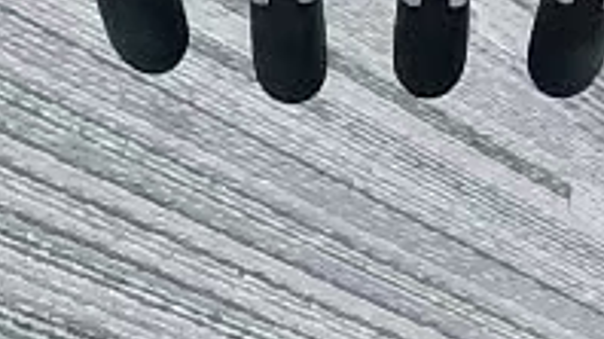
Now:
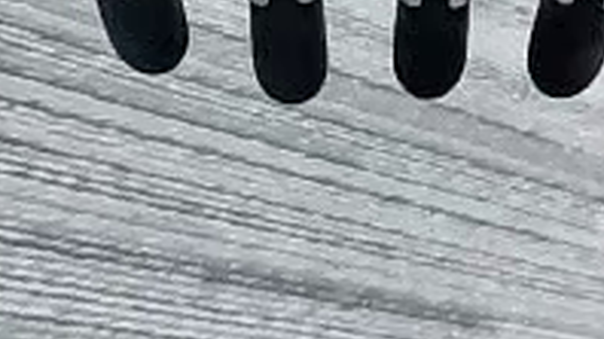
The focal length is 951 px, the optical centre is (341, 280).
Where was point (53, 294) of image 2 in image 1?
out of view
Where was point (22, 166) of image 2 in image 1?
[244, 334]
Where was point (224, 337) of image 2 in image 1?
out of view
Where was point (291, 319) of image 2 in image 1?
out of view
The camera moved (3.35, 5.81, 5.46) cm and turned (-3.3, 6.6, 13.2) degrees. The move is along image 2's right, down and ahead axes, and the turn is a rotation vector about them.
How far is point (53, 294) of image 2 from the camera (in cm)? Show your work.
Same point in image 1: out of view, so can't triangulate
Depth by eye ~ 34.4 cm
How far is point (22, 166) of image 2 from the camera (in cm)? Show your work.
Same point in image 1: (244, 334)
Lens distortion: small
Without the rotation = (244, 334) rotated by (3.3, -6.6, -13.2) degrees = (142, 314)
Parallax in y = 314 - 166 = 148 px
Pixels from centre = 314 - 280 = 34 px
Depth = (focal length * move down - pixels from centre * move ahead) / parallax = (951 * 5.81 - 34 * 5.46) / 148 = (5525.31 - 185.64) / 148 = 5339.67 / 148 = 36.1 cm
